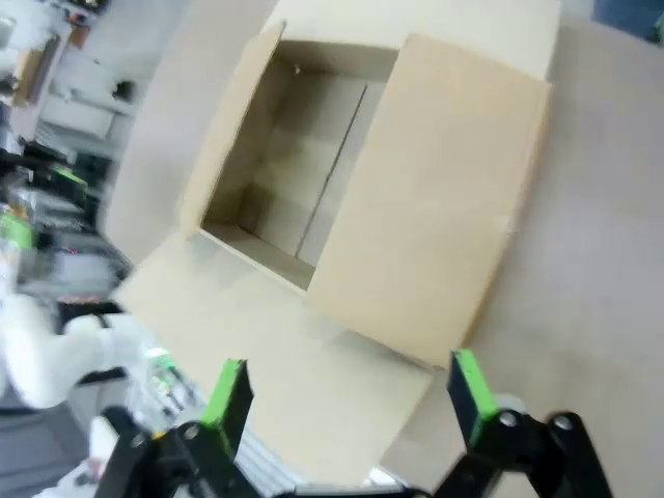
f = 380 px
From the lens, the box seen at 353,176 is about 27.7 cm away.
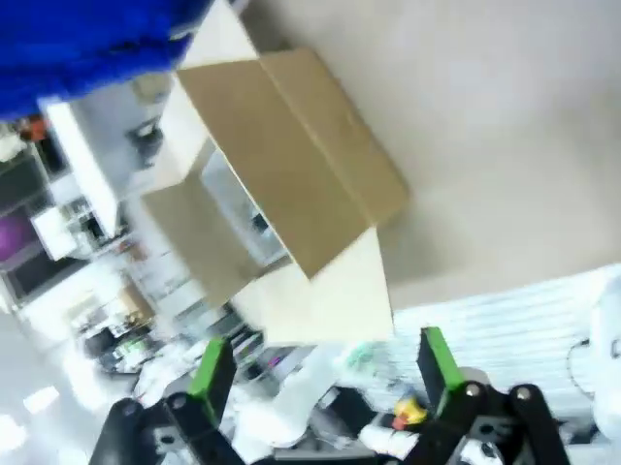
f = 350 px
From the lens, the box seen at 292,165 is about 37.2 cm away.
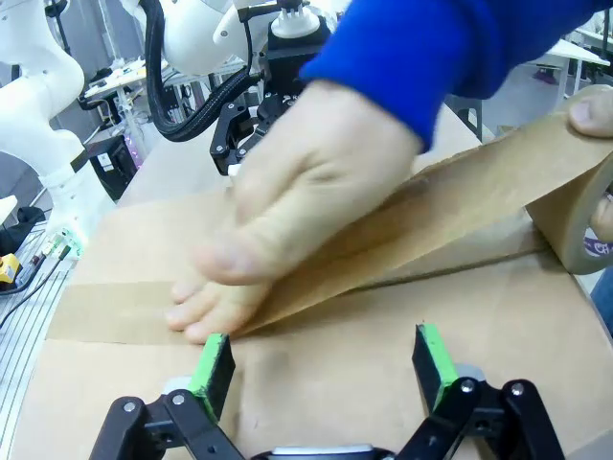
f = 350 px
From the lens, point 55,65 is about 46.8 cm away.
